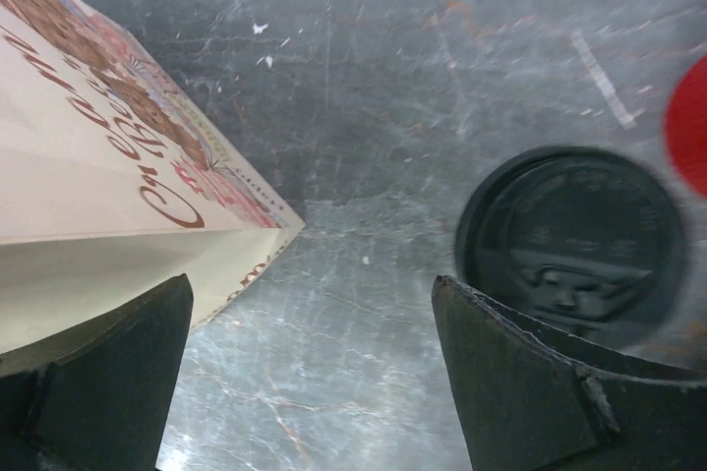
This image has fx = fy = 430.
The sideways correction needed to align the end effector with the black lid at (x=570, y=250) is 10 centimetres to the right.
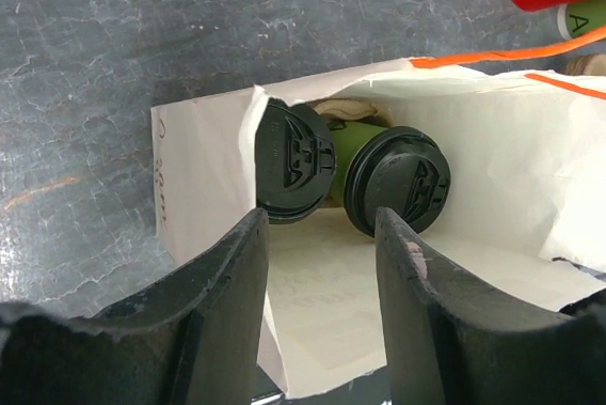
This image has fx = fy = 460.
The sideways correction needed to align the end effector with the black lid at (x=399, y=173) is 6 centimetres to the right.
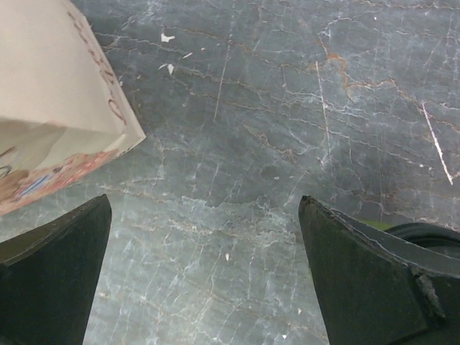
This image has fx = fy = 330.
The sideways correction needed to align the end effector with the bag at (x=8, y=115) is 6 centimetres to the left.
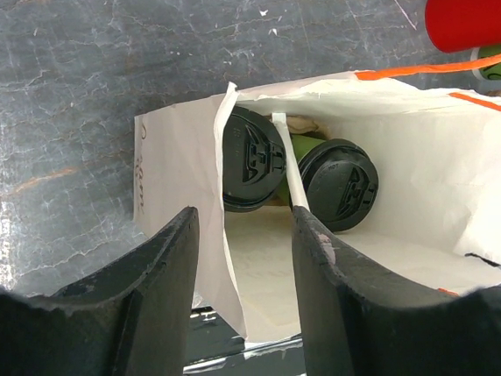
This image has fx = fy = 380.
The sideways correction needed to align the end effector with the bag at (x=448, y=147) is 16 centimetres to the right.
